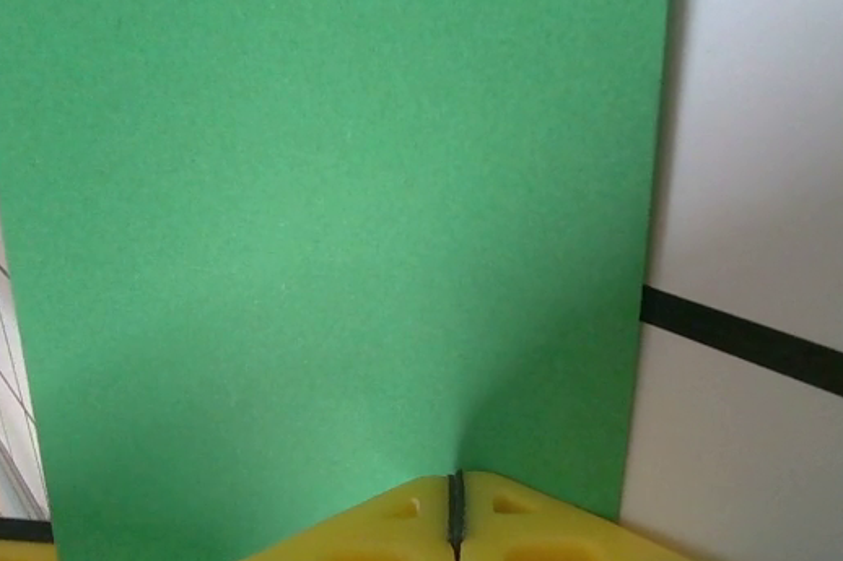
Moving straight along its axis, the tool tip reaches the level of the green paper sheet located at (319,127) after 1.1 cm.
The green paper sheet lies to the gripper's left.
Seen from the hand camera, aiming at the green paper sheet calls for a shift up.
